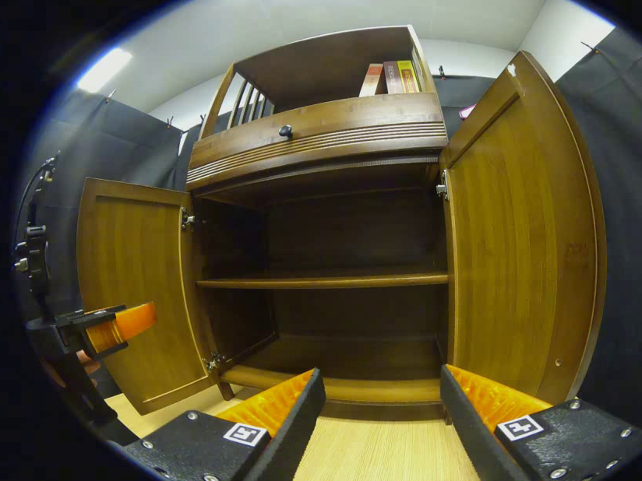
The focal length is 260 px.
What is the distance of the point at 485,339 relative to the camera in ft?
0.679

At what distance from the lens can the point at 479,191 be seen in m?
0.222

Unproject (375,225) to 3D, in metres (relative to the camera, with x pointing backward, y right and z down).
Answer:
(-0.760, 0.170, -0.055)

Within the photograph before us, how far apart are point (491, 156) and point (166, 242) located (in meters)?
0.584

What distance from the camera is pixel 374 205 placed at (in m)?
0.764

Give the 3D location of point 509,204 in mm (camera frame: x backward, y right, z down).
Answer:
(-159, 152, -37)

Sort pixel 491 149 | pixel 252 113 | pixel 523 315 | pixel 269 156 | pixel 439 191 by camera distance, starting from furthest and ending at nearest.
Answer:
1. pixel 252 113
2. pixel 269 156
3. pixel 439 191
4. pixel 491 149
5. pixel 523 315

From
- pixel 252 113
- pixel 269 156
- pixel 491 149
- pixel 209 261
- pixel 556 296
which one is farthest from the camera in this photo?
pixel 252 113

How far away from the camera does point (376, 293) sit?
766mm

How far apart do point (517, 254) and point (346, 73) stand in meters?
0.882

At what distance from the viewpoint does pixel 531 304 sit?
12.6cm

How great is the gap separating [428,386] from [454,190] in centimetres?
44.7

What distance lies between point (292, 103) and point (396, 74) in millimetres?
510

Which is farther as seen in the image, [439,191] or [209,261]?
[209,261]

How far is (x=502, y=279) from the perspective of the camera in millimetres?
176

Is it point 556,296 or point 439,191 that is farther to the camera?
point 439,191

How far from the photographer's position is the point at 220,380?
52.5cm

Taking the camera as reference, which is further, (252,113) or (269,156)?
(252,113)

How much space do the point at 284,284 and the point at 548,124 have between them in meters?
0.443

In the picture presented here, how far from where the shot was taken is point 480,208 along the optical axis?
22.5cm

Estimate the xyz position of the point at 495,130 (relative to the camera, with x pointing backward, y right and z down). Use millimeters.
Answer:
(-159, 146, -116)

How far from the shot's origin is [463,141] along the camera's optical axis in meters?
0.238

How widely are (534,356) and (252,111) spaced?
3.339ft
